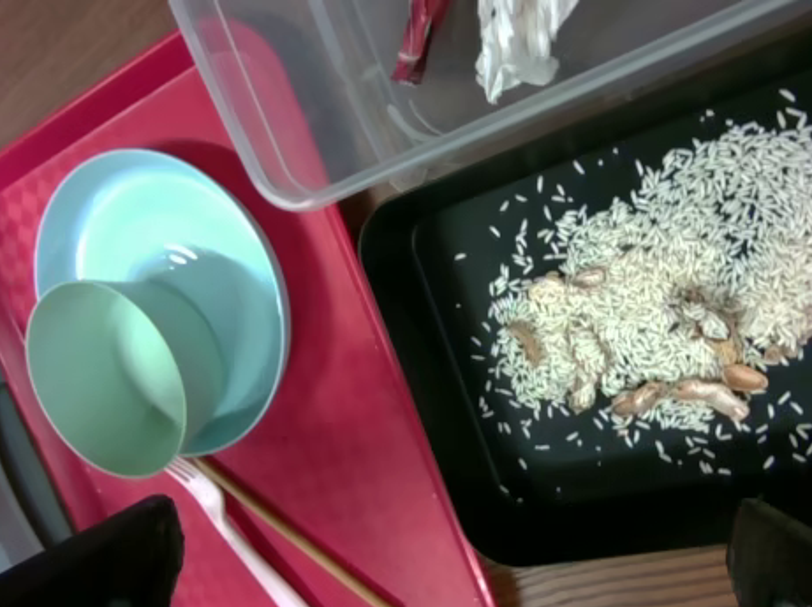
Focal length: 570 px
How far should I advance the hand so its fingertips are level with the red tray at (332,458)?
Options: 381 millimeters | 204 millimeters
204 millimeters
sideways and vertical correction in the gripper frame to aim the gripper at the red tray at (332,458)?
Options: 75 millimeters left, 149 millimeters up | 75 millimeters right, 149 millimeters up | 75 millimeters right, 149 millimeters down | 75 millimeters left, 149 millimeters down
75 millimeters left, 149 millimeters down
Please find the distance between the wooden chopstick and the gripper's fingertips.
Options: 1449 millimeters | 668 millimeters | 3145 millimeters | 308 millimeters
308 millimeters
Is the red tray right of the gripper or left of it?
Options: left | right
left
